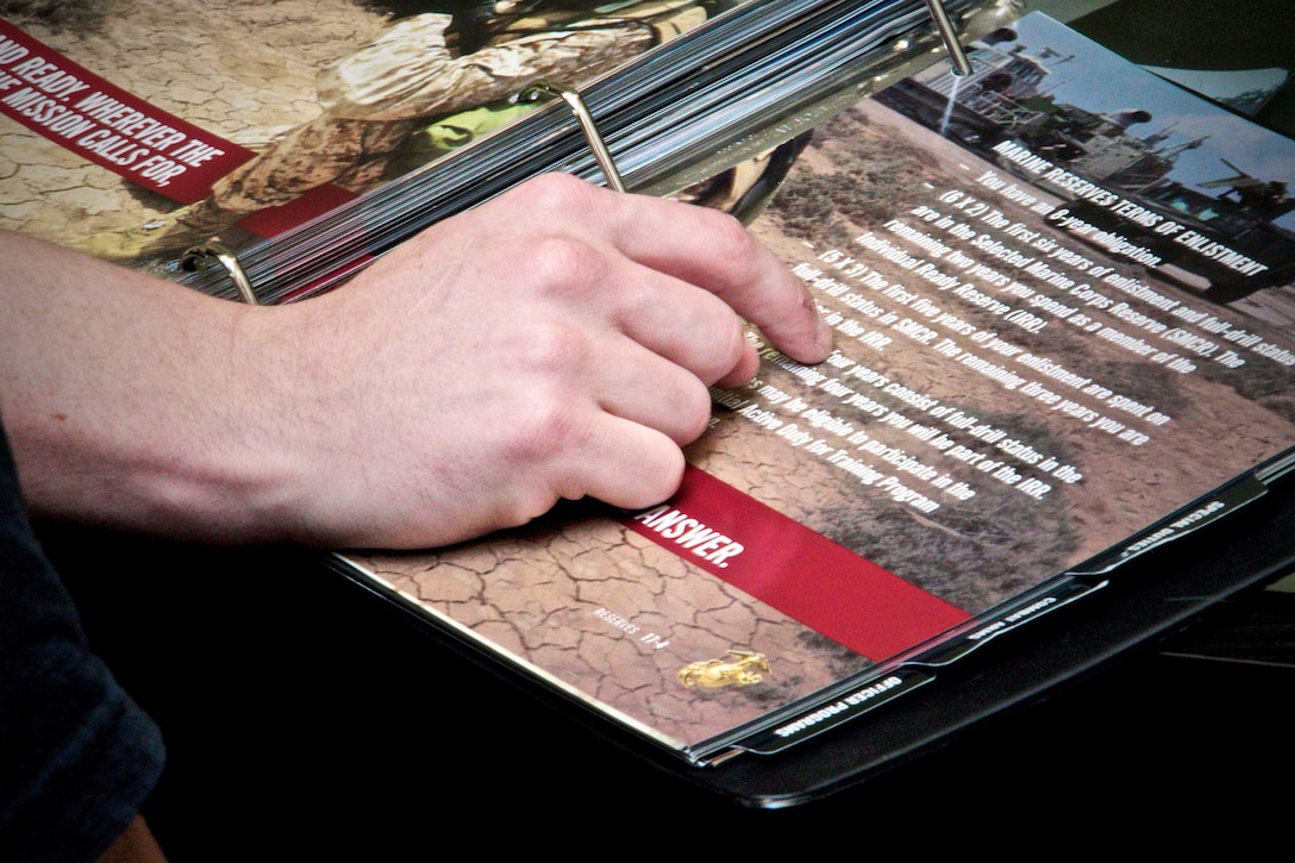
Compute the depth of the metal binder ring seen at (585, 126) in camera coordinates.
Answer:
44.0 cm
